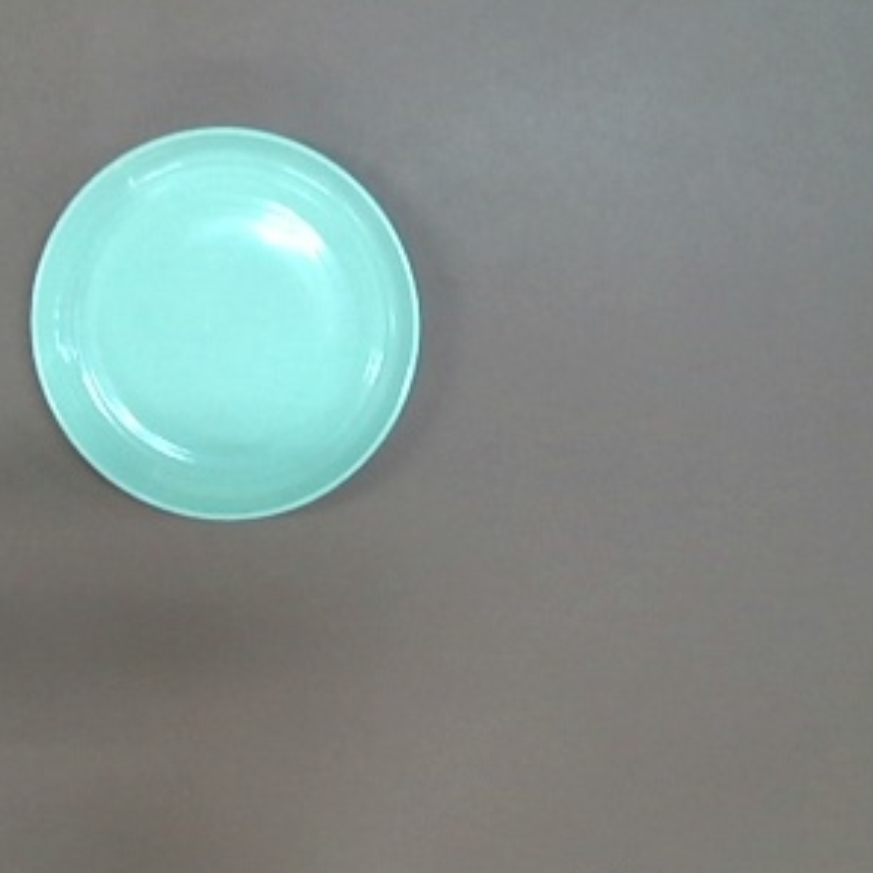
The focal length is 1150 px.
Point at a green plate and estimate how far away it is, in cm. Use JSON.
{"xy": [225, 320], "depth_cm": 60.0}
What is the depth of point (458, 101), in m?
0.58
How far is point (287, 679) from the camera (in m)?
0.64
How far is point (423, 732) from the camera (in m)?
0.65
